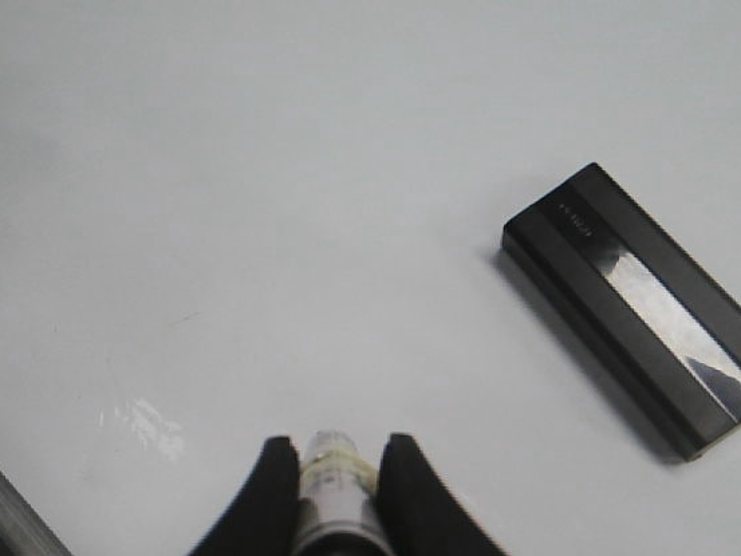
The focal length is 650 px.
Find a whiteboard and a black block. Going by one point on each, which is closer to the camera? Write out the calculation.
Whiteboard: at (248, 201), depth ~ 37.1 cm
Black block: at (642, 323), depth ~ 26.9 cm
Depths: 26.9 < 37.1
Closer: black block
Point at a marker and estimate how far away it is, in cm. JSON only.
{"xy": [338, 489], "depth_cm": 10.0}
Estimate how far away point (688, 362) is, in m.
0.259
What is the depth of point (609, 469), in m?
0.279
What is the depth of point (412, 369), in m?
0.315
